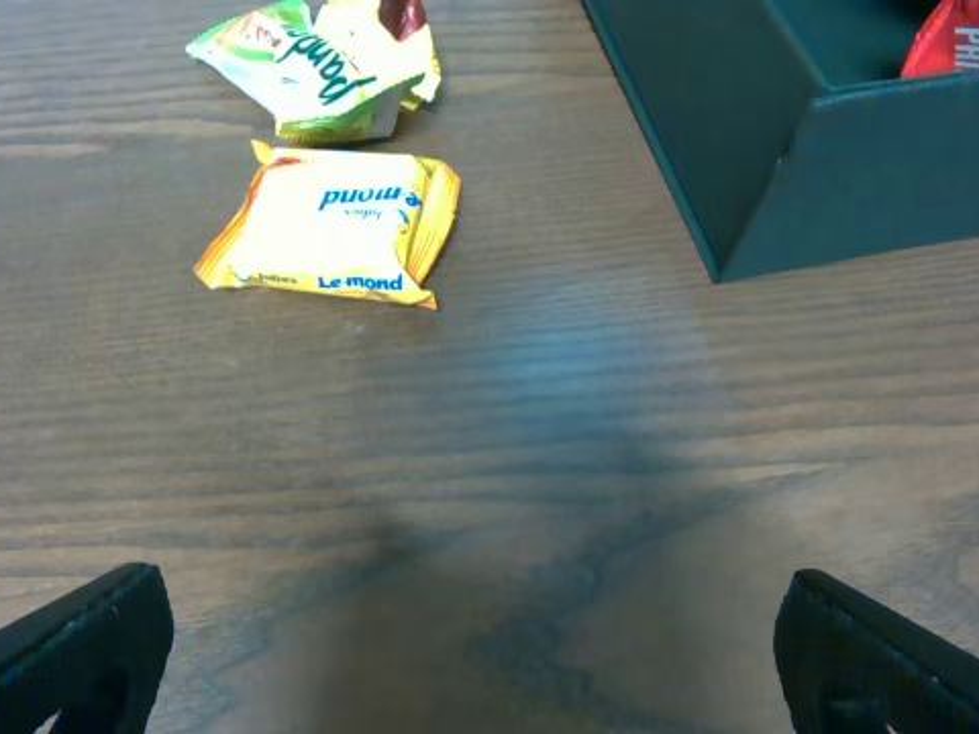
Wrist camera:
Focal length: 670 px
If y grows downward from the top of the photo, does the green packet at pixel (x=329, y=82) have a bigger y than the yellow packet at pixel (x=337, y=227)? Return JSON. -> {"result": "no"}
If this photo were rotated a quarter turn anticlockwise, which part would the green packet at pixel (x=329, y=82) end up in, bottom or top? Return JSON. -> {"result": "bottom"}
